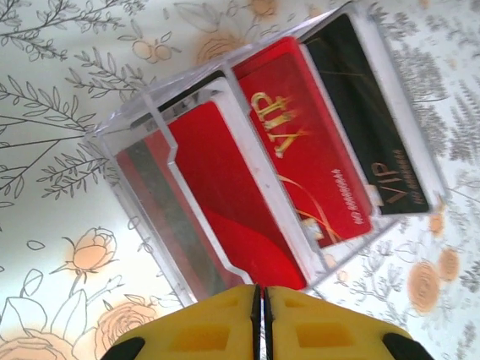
width of the dark VIP card seen at (335, 47) = 20 millimetres
the red card seen at (299, 134) distance from viewpoint = 141 millimetres
true length of the dark VIP card seen at (335, 47) = 84 millimetres
